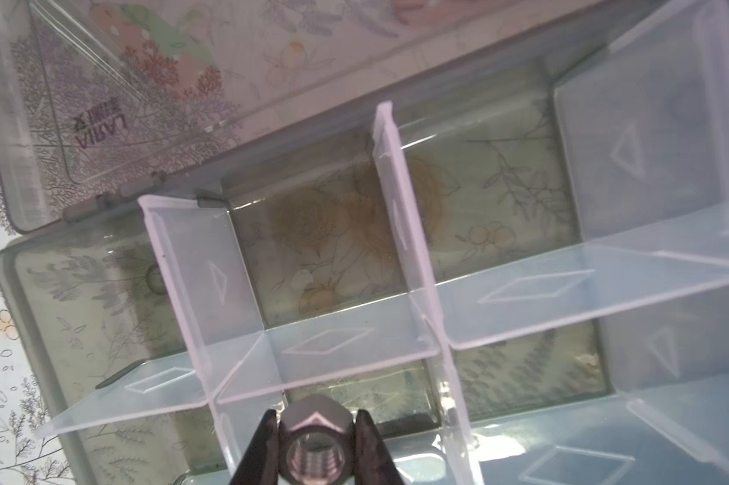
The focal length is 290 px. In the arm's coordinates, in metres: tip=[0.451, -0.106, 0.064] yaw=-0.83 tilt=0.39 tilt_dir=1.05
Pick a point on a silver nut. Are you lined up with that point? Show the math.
Silver nut: at (316, 422)
Going straight down, the gripper lands at: (321, 419)
Offset right in the picture ≈ 0.000 m
Offset up in the picture ≈ 0.006 m
Picture right, in the arm's axes = (cos(yaw), sin(yaw)) = (cos(-0.83), sin(-0.83)) = (0.675, -0.738)
Picture up, in the arm's axes = (-sin(yaw), cos(yaw)) = (0.738, 0.675)
Move = offset right × picture right + offset up × picture up = 0.000 × (0.675, -0.738) + 0.006 × (0.738, 0.675) = (0.004, 0.004) m
Target = tip + move = (0.451, -0.106) + (0.004, 0.004) = (0.455, -0.102) m
Distance to move = √(0.004² + 0.004²) = 0.006 m
Lined up (within 0.02 m)? 0.006 < 0.02, so yes
